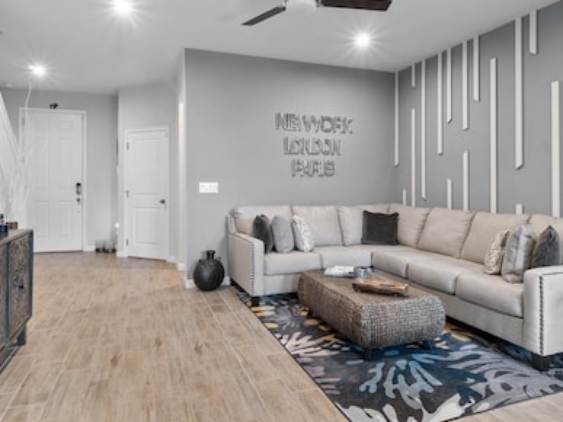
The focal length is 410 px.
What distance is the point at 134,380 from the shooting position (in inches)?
103

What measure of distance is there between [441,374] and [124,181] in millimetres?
5725

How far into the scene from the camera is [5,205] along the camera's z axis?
12.0ft

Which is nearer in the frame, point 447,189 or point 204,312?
point 204,312

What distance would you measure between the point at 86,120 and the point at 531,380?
7.23 m

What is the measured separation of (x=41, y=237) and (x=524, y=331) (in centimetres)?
710

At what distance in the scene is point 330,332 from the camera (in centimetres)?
340

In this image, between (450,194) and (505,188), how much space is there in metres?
0.79

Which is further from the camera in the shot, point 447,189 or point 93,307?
point 447,189

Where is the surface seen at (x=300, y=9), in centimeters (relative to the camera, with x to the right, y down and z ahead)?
(14, -141, 280)

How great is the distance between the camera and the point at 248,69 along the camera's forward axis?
5005 millimetres

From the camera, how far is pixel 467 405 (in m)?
2.28

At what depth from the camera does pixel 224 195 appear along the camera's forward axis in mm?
5011

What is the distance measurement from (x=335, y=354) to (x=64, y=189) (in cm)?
603

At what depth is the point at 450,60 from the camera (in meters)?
4.71

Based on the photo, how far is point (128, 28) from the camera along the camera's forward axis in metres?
4.11

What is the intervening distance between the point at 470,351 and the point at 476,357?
10cm

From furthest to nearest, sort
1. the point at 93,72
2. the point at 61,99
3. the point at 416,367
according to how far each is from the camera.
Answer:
the point at 61,99
the point at 93,72
the point at 416,367

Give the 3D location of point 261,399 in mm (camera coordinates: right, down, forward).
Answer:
(-108, 1039, 2388)

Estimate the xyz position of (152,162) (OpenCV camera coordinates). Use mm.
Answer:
(-2039, -790, 6587)

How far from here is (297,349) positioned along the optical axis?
121 inches

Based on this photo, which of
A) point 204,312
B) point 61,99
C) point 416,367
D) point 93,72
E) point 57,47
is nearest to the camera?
point 416,367

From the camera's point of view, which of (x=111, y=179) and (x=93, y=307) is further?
(x=111, y=179)
